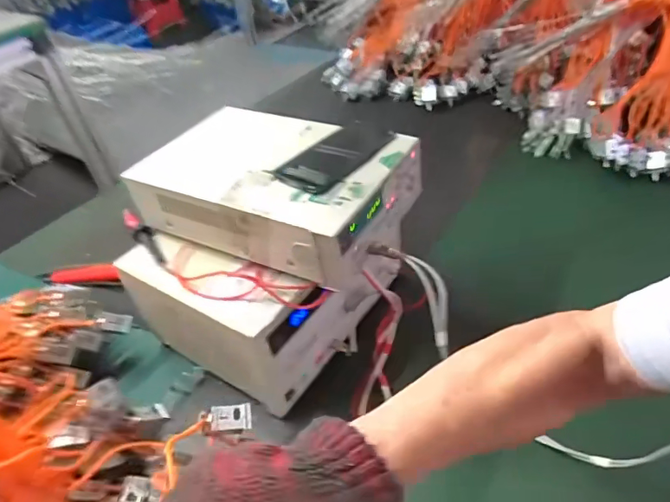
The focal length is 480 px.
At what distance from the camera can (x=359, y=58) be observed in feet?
4.267

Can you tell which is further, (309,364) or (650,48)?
(650,48)

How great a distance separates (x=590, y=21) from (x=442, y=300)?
837 mm

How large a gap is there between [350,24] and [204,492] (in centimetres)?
138.0

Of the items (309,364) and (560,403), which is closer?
(560,403)

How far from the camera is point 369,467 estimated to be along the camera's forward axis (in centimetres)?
25.1

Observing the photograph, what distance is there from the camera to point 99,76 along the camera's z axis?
161.9cm

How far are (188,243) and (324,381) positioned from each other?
259 millimetres

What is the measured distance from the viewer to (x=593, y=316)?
348 mm

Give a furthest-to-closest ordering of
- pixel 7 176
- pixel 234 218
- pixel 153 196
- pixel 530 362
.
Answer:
pixel 7 176 > pixel 153 196 > pixel 234 218 > pixel 530 362

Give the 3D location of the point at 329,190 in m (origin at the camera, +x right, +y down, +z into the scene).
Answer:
(-0.005, -0.067, 0.538)

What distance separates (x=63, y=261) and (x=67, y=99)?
31.3 centimetres

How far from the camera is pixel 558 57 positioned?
1.118m

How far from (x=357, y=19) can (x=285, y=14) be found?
653mm

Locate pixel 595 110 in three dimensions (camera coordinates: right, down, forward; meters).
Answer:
(0.565, -0.304, 1.012)

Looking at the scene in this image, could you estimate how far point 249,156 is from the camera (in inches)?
27.46

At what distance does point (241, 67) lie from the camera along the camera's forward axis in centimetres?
167.4

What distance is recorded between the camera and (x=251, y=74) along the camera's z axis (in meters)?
1.696

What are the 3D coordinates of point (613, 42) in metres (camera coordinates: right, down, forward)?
(0.569, -0.426, 0.954)

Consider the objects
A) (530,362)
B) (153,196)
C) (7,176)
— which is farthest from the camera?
(7,176)

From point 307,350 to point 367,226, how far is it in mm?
192

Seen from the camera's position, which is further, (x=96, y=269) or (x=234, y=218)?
(x=96, y=269)

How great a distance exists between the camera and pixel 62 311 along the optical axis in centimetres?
66.7
